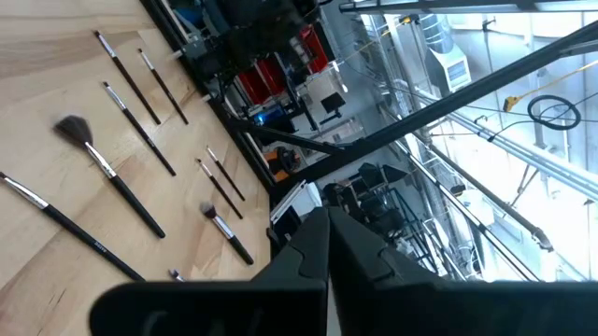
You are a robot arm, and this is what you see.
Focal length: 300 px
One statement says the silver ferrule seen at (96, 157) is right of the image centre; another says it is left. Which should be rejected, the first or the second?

the first

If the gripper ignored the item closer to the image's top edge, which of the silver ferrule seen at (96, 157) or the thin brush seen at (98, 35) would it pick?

the silver ferrule

